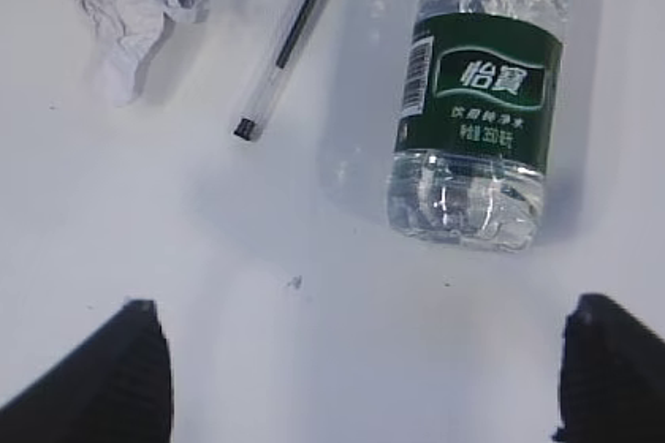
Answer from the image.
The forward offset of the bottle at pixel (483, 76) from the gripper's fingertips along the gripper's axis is 6.7 inches.
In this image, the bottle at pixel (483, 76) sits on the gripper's right.
